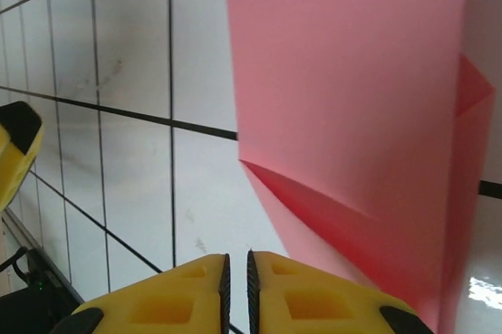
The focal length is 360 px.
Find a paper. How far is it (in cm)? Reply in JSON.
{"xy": [345, 5], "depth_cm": 11.8}
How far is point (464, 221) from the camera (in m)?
0.10
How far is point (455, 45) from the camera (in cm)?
9.6
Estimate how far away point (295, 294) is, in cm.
6.9
